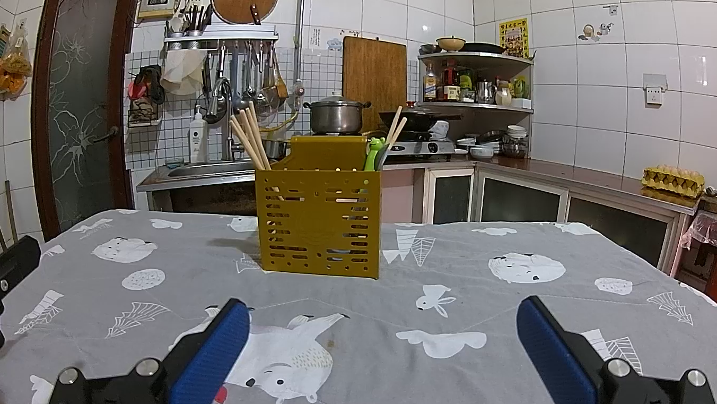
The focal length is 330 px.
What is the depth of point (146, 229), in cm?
48.8
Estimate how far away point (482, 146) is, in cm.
188.5
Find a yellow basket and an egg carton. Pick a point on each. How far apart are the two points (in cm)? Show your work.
Yellow basket: at (320, 217), depth ≈ 38.0 cm
Egg carton: at (652, 174), depth ≈ 105.5 cm
Offset across the image ≈ 126.1 cm
Depth offset = 105.5 - 38.0 = 67.5 cm
Straight-line distance = √(offset across the image² + depth offset²) = √(126.1² + 67.5²) = 143.0 cm
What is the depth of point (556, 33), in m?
1.617
